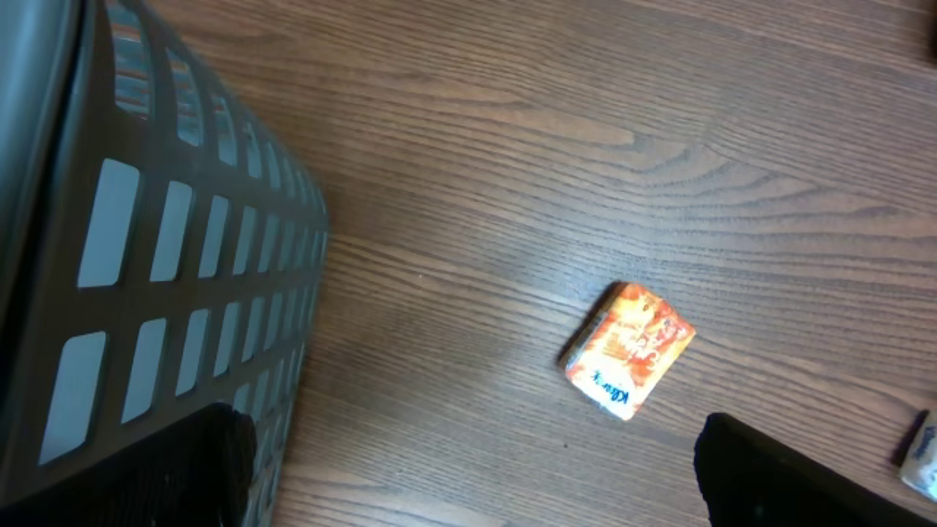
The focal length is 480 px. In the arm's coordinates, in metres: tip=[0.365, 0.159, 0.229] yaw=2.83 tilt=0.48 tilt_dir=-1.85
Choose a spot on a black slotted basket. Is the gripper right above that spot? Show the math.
Black slotted basket: pixel (164, 253)
Spot straight below the gripper: (475, 323)
Gap right in the picture ~ -0.078 m
Gap up in the picture ~ 0.037 m
Picture right, in the arm's axes = (cos(yaw), sin(yaw)) = (cos(2.83), sin(2.83)) = (-0.952, 0.307)
Picture up, in the arm's axes = (-sin(yaw), cos(yaw)) = (-0.307, -0.952)
Move = gap right * picture right + gap up * picture up = -0.078 * (-0.952, 0.307) + 0.037 * (-0.307, -0.952) = (0.063, -0.059) m
Goal = tip + move = (0.365, 0.159) + (0.063, -0.059) = (0.428, 0.100) m
Length of the move = sqrt(0.063**2 + (-0.059)**2) = 0.086 m
Lined up (within 0.02 m)? 0.086 >= 0.02, so no
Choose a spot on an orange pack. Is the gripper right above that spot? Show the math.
Orange pack: pixel (636, 335)
Spot straight below the gripper: (475, 323)
Gap right in the picture ~ 0.103 m
Gap up in the picture ~ -0.004 m
Picture right, in the arm's axes = (cos(yaw), sin(yaw)) = (cos(2.83), sin(2.83)) = (-0.952, 0.307)
Picture up, in the arm's axes = (-sin(yaw), cos(yaw)) = (-0.307, -0.952)
Move = gap right * picture right + gap up * picture up = 0.103 * (-0.952, 0.307) + (-0.004) * (-0.307, -0.952) = (-0.097, 0.035) m
Goal = tip + move = (0.365, 0.159) + (-0.097, 0.035) = (0.268, 0.194) m
Length of the move = sqrt((-0.097)**2 + 0.035**2) = 0.103 m
Lined up (within 0.02 m)? 0.103 >= 0.02, so no
